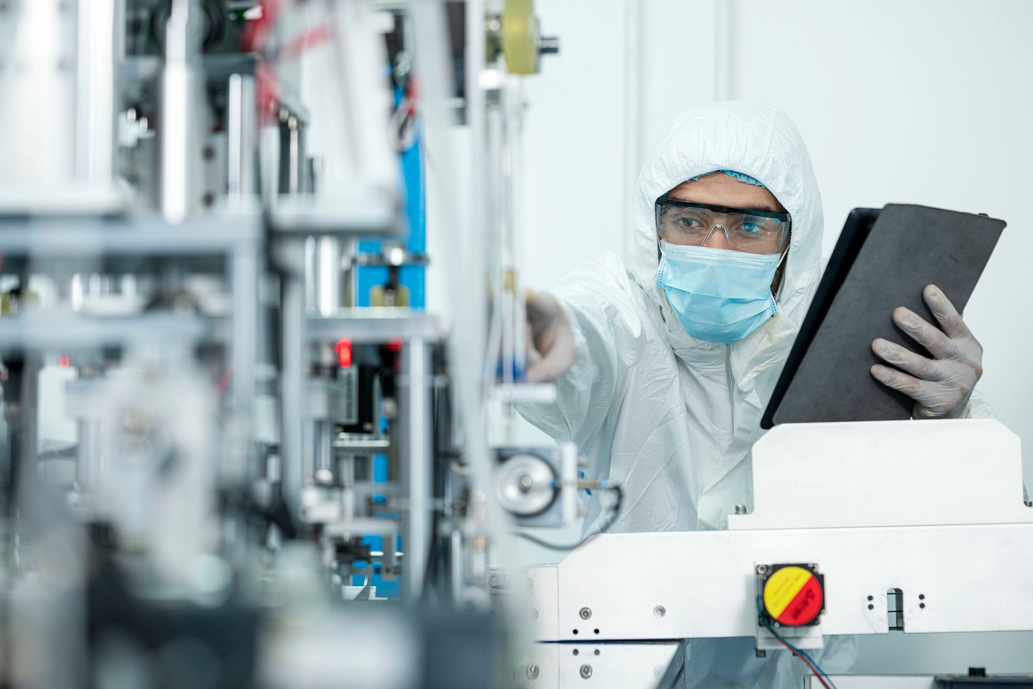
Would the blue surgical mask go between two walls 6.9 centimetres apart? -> No.
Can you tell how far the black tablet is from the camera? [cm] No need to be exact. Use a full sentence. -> The black tablet appears at a camera distance of 134 centimetres.
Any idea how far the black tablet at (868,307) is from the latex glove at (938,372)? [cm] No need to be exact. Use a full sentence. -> A straight line from the black tablet at (868,307) to the latex glove at (938,372) would be 13 centimetres long.
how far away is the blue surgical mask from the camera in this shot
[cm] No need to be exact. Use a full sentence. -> From where the picture was taken, the blue surgical mask is about 149 centimetres away.
